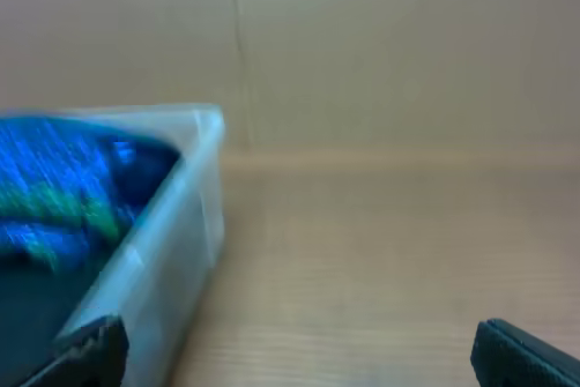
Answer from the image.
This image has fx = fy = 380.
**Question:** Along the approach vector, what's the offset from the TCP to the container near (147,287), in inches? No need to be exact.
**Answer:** 4 in.

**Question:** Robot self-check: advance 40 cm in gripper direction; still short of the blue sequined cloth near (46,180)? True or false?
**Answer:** false

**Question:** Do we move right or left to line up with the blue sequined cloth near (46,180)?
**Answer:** Left, no doubt.

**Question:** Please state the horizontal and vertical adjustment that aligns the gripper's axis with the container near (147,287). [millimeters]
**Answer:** Go 88 mm to the left and 63 mm down.

